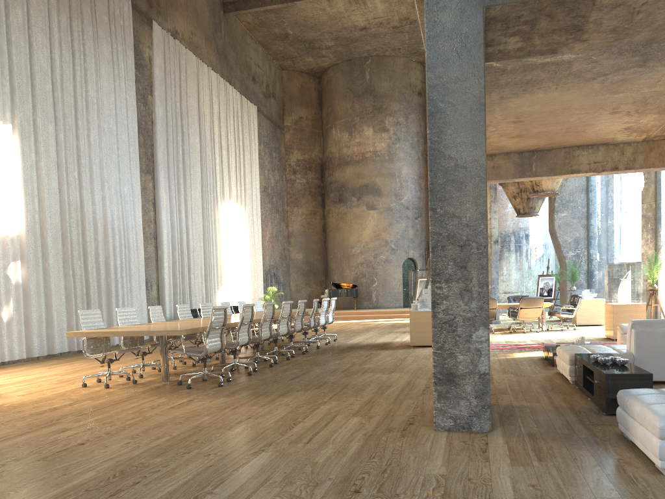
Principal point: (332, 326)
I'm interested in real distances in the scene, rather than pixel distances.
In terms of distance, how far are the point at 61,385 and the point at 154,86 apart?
422 inches

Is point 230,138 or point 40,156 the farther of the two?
point 230,138

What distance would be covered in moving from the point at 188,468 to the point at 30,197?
9421 millimetres

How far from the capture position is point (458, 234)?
4.48m

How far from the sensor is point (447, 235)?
450cm

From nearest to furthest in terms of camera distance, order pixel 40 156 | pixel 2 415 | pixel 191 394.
pixel 2 415, pixel 191 394, pixel 40 156

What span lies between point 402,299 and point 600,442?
72.6 ft

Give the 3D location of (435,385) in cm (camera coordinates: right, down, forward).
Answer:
(83, 47, 460)

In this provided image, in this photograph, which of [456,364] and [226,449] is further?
[456,364]

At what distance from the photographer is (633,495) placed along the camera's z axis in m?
3.07

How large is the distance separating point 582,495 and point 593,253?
24.5 m

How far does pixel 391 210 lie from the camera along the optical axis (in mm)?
25755

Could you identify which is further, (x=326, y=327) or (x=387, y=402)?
(x=326, y=327)

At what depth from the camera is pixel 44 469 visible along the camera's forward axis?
3.91 m

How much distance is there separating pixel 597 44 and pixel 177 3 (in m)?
15.7

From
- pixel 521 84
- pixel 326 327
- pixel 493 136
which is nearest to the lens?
pixel 521 84

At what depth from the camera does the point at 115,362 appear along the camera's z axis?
10401 millimetres

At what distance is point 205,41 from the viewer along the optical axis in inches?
745

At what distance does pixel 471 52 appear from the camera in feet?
14.3

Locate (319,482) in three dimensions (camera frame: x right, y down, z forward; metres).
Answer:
(-0.08, 0.94, 3.45)

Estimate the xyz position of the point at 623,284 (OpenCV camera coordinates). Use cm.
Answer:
(1456, -209, 2859)

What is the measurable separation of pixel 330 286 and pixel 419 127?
8428mm

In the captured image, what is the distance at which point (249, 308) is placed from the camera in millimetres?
8313
